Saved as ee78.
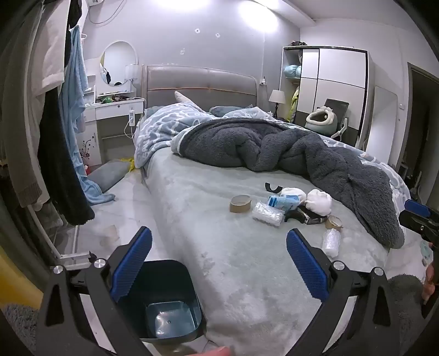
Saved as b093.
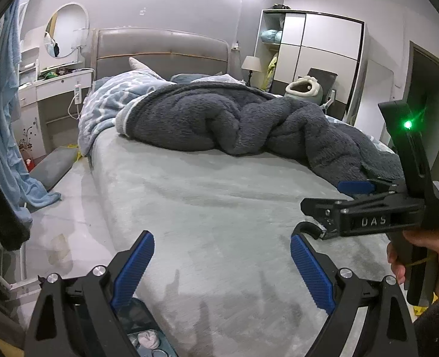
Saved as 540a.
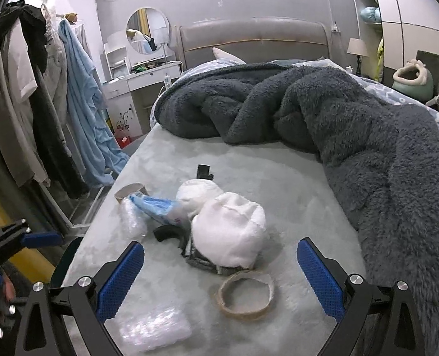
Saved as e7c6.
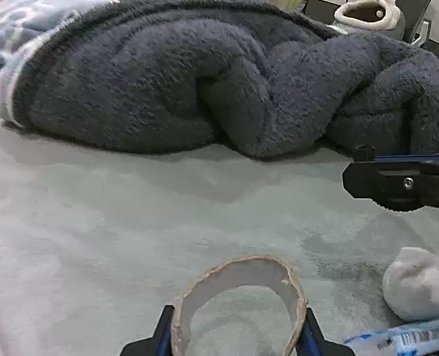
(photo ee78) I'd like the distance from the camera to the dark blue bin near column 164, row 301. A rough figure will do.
499 millimetres.

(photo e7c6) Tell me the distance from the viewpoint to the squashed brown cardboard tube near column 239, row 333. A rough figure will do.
181 millimetres.

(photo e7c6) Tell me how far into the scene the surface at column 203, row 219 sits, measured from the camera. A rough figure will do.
263 millimetres.

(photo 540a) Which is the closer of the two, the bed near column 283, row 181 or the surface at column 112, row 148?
The bed near column 283, row 181.

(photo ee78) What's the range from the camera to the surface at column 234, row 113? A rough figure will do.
1692 millimetres.

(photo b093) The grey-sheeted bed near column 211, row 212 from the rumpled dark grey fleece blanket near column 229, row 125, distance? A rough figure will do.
231 millimetres.

